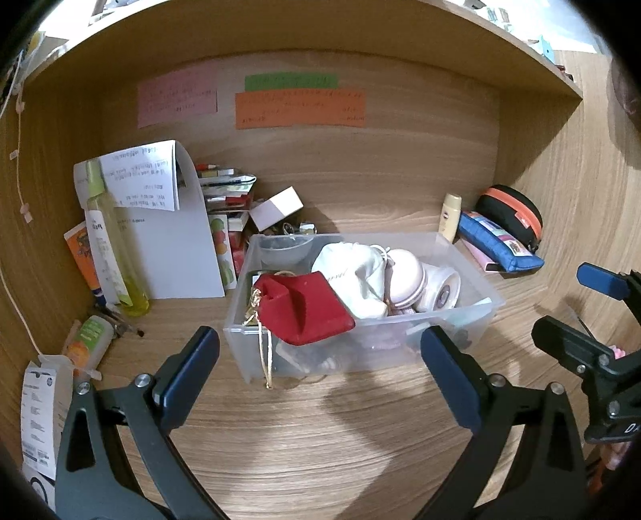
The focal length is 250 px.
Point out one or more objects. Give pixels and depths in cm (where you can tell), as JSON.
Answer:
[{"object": "red pouch", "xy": [308, 308], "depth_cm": 18.3}, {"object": "pink round case", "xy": [405, 280], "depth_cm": 22.9}, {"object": "clear plastic bin", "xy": [473, 316]}, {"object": "tape roll", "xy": [441, 290], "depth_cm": 24.3}, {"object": "white cloth bag", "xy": [353, 272], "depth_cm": 18.9}, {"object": "small white box", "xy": [276, 208], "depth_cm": 33.1}]

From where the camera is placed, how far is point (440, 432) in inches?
6.00

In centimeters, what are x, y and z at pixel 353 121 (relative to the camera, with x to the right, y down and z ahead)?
(5.3, -22.2, 35.2)

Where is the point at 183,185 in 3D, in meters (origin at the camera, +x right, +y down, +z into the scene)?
(-0.151, -0.081, 0.233)

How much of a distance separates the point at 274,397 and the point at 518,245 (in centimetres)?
42.9

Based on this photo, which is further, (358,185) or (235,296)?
(358,185)

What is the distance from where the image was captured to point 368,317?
17.8 centimetres

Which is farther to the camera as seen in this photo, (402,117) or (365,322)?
(402,117)

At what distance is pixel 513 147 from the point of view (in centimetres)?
35.0

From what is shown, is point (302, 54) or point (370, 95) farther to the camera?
point (370, 95)

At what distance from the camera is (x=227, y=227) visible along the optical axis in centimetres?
29.7

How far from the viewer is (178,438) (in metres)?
0.143

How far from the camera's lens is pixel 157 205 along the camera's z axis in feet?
0.674

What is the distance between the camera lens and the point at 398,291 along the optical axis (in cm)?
22.9

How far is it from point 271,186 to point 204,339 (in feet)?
1.086

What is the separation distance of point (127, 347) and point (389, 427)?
0.987ft

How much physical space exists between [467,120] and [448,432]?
0.505m

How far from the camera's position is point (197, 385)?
0.256 feet
